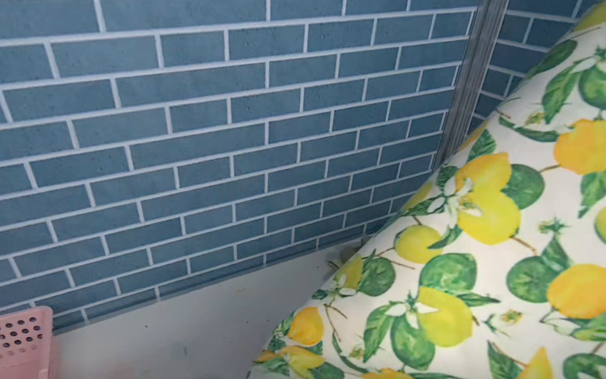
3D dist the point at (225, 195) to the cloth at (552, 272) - 54.3 centimeters.
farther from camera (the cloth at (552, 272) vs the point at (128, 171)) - The point at (128, 171).
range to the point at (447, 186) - 17.6 centimeters.
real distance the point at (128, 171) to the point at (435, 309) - 49.6 centimeters.
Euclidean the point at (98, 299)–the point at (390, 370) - 59.6 centimeters.
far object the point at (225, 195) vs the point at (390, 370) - The point at (225, 195).
